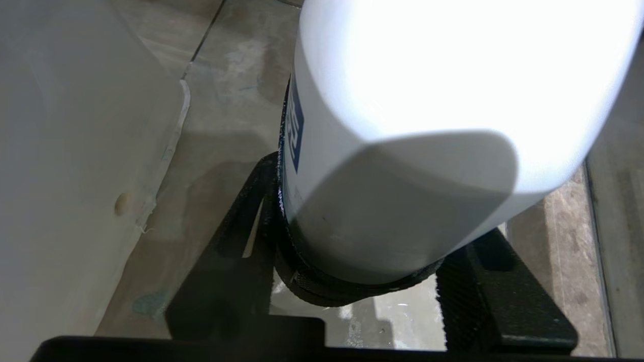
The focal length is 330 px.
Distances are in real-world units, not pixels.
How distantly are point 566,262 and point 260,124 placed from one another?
0.281m

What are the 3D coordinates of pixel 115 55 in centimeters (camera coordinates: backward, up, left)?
(-18.2, 7.1, 11.6)

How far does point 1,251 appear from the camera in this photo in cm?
13.7

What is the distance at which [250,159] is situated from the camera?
11.24 inches

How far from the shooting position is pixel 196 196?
26.3 cm

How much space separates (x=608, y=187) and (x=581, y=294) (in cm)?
10.6

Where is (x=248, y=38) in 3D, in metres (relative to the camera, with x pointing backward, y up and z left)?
(-0.338, 0.149, 0.077)

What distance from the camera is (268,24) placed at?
0.351 metres

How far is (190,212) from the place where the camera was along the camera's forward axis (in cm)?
25.7

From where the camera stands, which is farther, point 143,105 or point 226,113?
point 226,113

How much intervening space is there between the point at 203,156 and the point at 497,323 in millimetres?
257

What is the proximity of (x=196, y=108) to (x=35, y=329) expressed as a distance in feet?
0.639

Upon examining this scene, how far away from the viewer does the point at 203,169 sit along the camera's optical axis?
273 millimetres

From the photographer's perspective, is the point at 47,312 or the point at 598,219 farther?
the point at 598,219

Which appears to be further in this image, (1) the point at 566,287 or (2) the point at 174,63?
(2) the point at 174,63

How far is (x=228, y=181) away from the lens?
10.78 inches

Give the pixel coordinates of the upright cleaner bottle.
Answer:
(403,151)

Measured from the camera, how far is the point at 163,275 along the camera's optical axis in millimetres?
235
